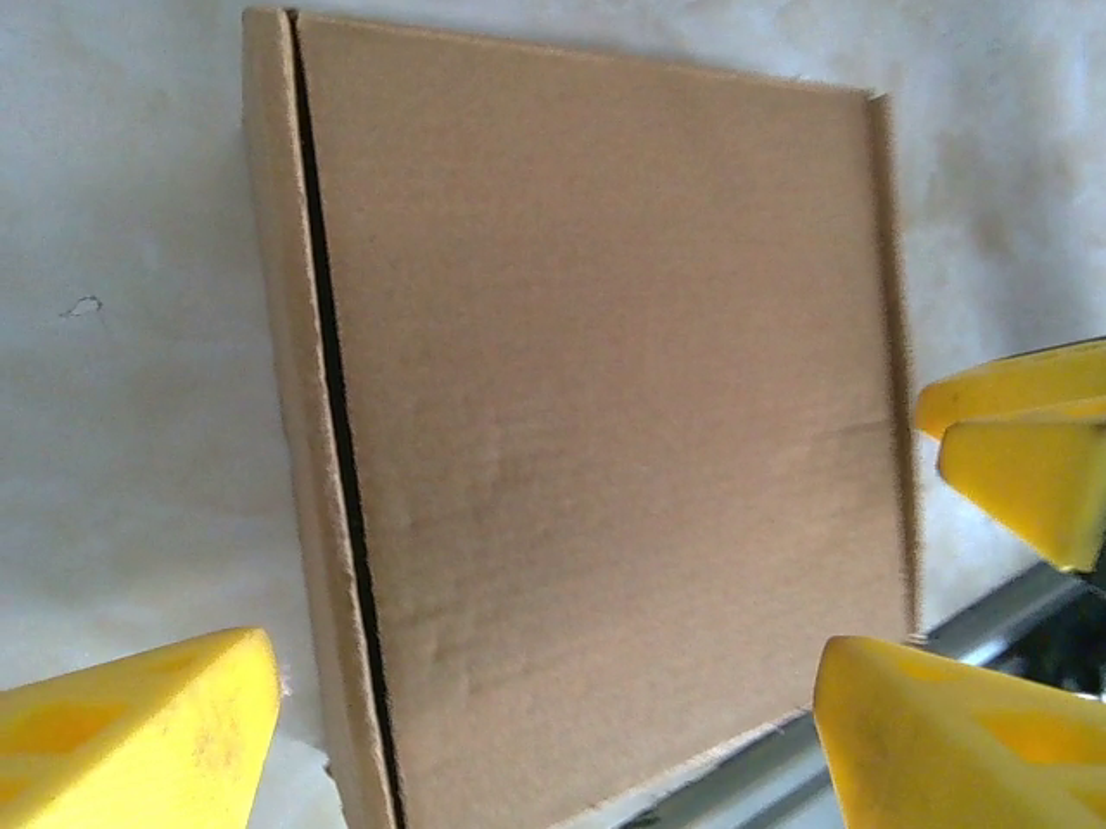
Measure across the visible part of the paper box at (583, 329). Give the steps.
Physical size ≈ 14.8 cm
Endpoints: (560, 51), (622, 792)
Apparent size = √((622 - 560)² + (792 - 51)²) = 744 px
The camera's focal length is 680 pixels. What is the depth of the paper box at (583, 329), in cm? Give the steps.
Distance = focal length · physical size / apparent size = 680 · 14.8 / 744 = 13.5 cm
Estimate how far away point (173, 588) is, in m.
0.146
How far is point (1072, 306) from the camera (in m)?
0.322
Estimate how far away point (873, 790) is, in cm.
7.9
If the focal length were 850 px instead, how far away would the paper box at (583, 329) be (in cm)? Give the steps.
Distance = focal length · physical size / apparent size = 850 · 14.8 / 744 = 16.9 cm
